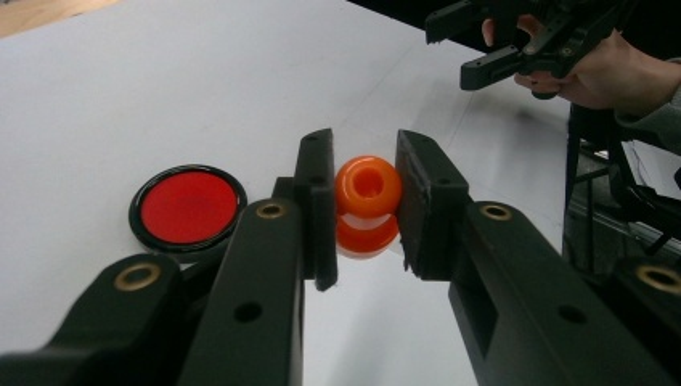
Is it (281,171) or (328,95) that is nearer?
(281,171)

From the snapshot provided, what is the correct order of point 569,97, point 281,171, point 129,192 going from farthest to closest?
point 569,97 → point 281,171 → point 129,192

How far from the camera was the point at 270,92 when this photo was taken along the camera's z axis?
0.323 m

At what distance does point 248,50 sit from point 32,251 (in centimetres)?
26.0

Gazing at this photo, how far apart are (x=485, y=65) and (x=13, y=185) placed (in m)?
0.321

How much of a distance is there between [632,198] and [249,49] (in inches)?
31.16

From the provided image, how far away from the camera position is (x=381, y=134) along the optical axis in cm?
31.2

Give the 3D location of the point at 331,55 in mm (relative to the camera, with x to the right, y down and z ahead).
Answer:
(-10, -152, 385)

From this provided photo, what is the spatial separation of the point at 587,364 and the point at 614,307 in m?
0.026

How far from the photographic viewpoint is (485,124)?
1.152 feet

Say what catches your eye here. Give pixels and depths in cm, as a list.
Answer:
- red disc (190, 208): 21.4 cm

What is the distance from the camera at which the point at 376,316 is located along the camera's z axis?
0.665ft

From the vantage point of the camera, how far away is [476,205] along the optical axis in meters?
0.080

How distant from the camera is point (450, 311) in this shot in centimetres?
21.3

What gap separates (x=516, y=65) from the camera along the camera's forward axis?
9.85 inches

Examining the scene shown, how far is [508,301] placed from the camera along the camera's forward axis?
5.8 centimetres

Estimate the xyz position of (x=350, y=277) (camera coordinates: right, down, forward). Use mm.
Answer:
(6, 52, 216)

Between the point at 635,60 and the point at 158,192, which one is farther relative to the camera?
the point at 635,60
